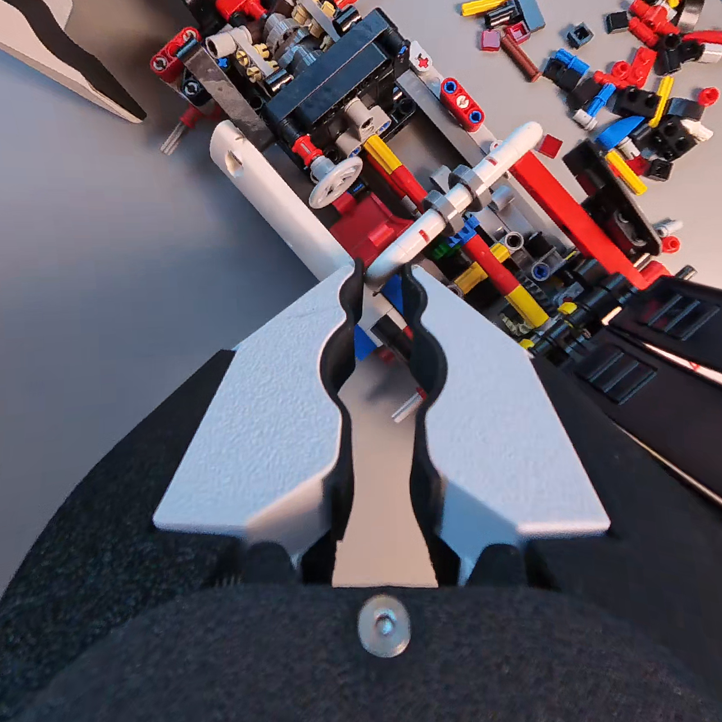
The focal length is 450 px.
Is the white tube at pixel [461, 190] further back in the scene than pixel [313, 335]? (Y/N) Y.
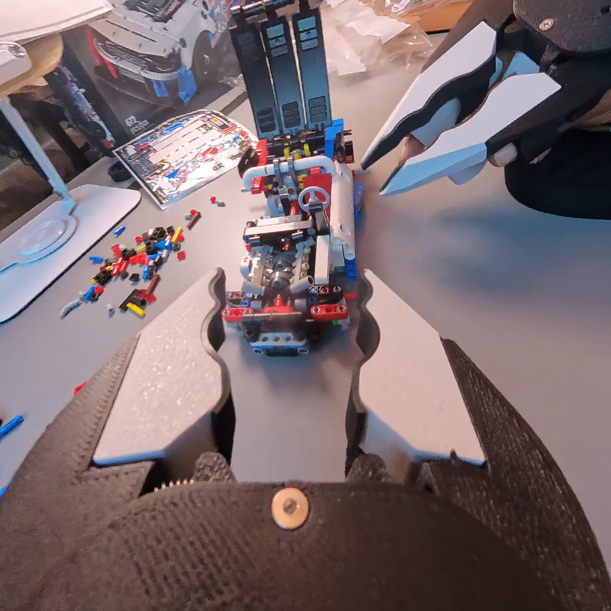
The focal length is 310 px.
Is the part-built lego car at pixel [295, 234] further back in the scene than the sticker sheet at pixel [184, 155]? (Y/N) N.
